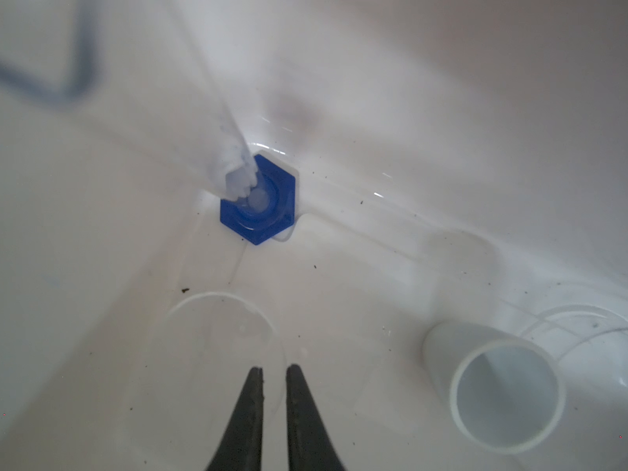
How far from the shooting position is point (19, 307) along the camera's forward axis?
125 millimetres

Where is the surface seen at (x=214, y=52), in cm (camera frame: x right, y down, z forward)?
(-5.3, -9.1, 13.1)

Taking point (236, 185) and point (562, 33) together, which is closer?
point (236, 185)

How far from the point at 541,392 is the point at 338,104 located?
150 mm

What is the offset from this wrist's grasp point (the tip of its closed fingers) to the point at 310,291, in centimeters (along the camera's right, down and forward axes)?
(1.3, -2.1, 5.0)

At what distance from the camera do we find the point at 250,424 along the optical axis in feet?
0.217

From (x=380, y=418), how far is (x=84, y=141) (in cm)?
21.5

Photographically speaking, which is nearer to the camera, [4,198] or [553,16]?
[4,198]

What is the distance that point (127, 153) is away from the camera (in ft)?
0.420

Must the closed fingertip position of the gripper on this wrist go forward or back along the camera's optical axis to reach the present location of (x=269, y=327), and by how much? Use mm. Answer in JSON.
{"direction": "forward", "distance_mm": 49}

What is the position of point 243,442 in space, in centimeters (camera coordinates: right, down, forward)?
(-1.7, 4.6, 6.1)

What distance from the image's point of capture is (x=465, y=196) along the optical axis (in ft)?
0.489

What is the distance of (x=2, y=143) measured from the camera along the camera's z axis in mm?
118

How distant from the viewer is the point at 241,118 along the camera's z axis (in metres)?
0.134

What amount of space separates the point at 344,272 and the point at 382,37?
0.379 feet

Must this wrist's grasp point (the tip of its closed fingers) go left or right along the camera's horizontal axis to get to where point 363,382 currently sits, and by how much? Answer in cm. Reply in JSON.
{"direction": "right", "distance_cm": 4.1}

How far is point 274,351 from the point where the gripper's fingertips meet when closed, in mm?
51

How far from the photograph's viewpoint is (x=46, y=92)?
119 millimetres

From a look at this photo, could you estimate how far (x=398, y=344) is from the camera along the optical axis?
5.99 inches

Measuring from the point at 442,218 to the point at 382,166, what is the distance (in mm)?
40

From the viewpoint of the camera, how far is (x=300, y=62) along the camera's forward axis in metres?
0.136

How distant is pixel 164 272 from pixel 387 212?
0.405ft

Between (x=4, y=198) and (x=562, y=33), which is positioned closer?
(x=4, y=198)

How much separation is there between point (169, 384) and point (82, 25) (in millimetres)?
188

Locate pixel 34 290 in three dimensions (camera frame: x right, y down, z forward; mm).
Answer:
(-157, 29, 126)
